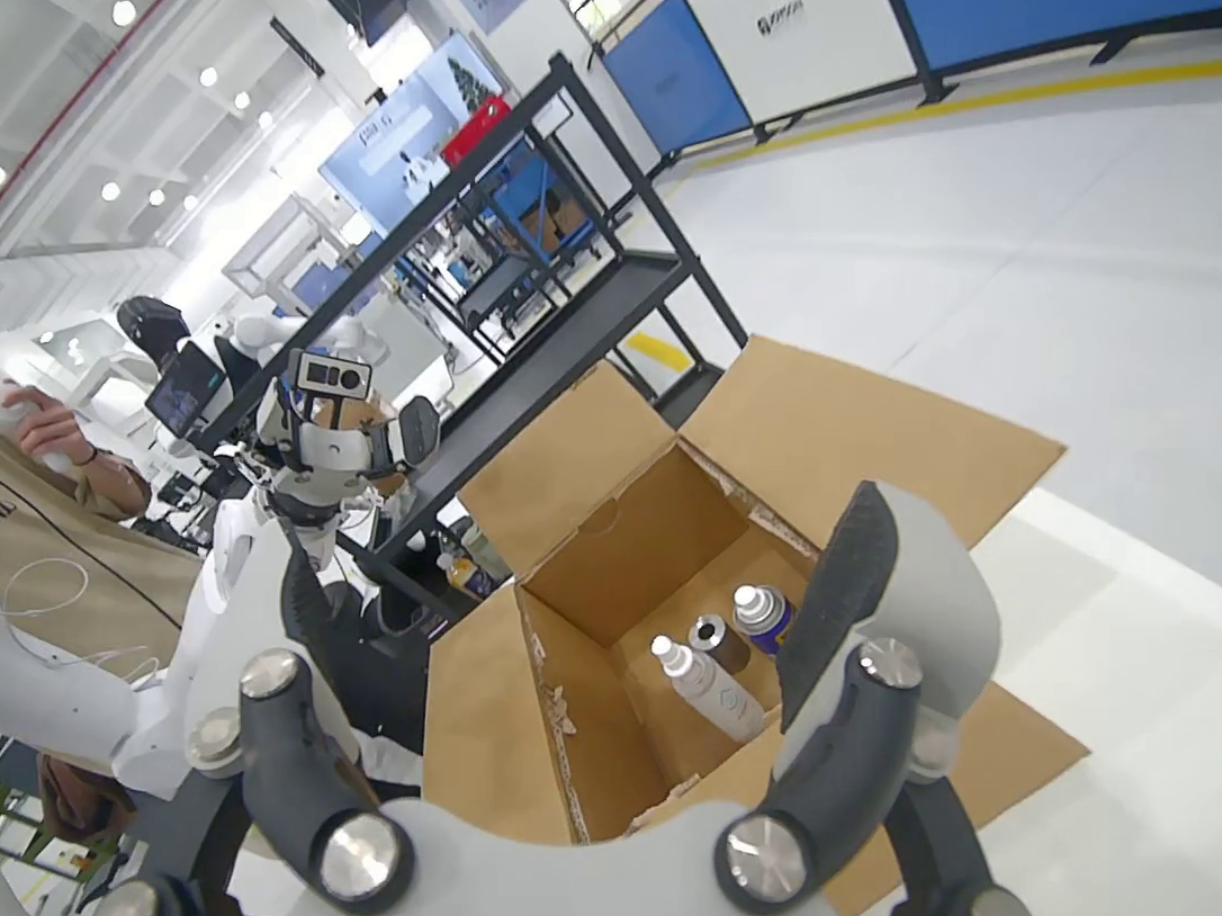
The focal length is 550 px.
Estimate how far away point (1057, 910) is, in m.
0.280
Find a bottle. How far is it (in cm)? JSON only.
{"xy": [698, 680], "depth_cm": 40.6}
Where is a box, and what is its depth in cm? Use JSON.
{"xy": [628, 527], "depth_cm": 57.9}
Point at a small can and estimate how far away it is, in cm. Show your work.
Position in the image: (763, 610)
Edges: (748, 638), (774, 587)
Size in the image = sqrt((774 - 748)^2 + (638 - 587)^2) = 57 px
Real size ≈ 4.4 cm
Distance from the camera = focal length * real size / size in the image = 550 * 4.4 / 57 = 42.5 cm
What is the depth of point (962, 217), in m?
1.757
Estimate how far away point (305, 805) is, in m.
0.064
